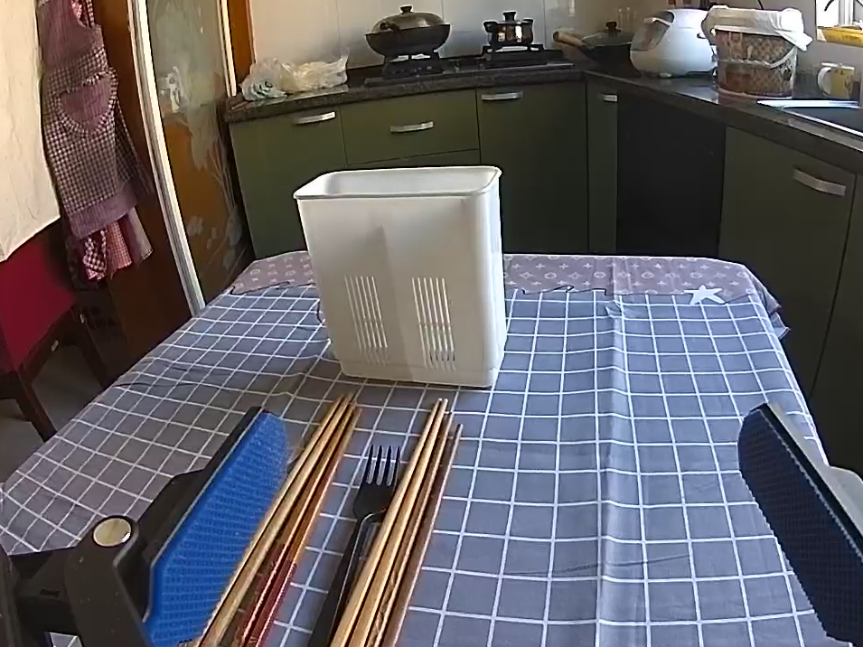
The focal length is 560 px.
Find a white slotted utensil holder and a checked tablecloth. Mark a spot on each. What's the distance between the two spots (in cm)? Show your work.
White slotted utensil holder: pixel (408, 276), depth: about 38.3 cm
Checked tablecloth: pixel (647, 480), depth: about 31.9 cm
Difference in the image plane: about 19.9 cm
Depth difference = 38.3 - 31.9 = 6.4 cm
Straight-line distance = sqrt(difference in the image plane^2 + depth difference^2) = sqrt(19.9^2 + 6.4^2) = 20.9 cm
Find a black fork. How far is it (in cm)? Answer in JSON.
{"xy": [358, 543], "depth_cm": 27.9}
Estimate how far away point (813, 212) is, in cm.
87.7
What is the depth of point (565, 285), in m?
0.57
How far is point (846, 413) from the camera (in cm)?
83.0
